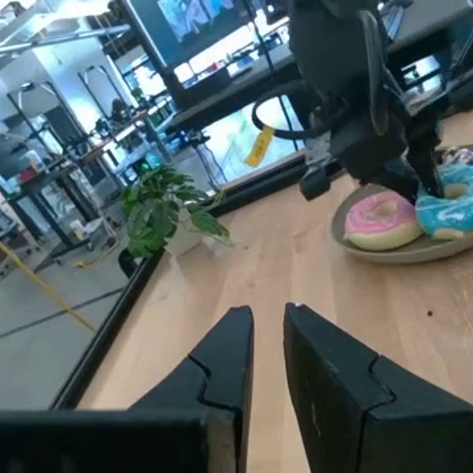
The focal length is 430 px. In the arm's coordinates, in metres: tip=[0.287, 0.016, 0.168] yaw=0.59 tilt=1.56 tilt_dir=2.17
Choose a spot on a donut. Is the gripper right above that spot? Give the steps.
Donut: pixel (464, 199)
Spot straight below the gripper: below the picture
Error right in the picture: about 0.155 m
Error up in the picture: about 0.258 m
Picture right, in the arm's axes = (cos(yaw), sin(yaw)) = (cos(0.59), sin(0.59)) = (0.831, 0.556)
Picture up, in the arm's axes = (-sin(yaw), cos(yaw)) = (-0.556, 0.831)
Move = error right * picture right + error up * picture up = 0.155 * (0.831, 0.556) + 0.258 * (-0.556, 0.831) = (-0.015, 0.301) m
Goal = tip + move = (0.287, 0.016) + (-0.015, 0.301) = (0.272, 0.317) m
Distance to move = sqrt((-0.015)^2 + 0.301^2) = 0.301 m
Lined up (within 0.02 m)? 0.301 >= 0.02, so no
